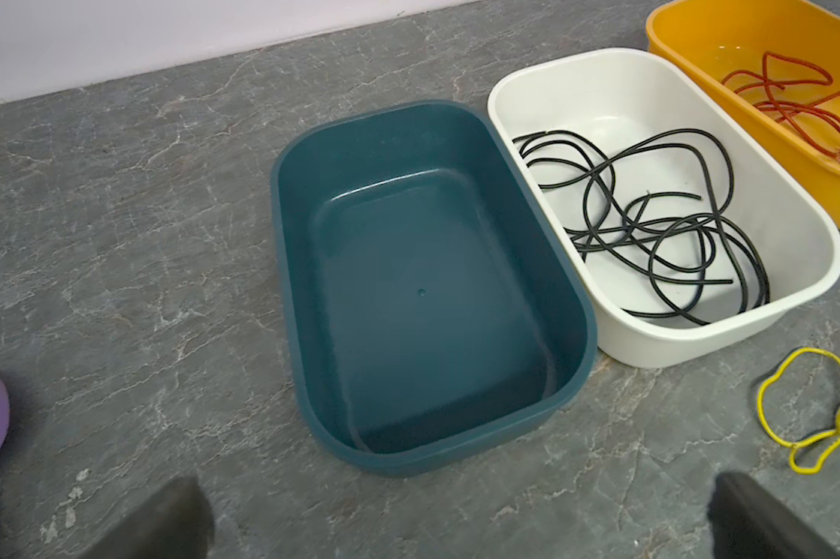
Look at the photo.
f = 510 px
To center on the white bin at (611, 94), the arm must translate right.
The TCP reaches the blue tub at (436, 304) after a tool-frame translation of 5 mm to the left, 123 mm down and 236 mm forward.
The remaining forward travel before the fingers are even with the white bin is 392 mm.
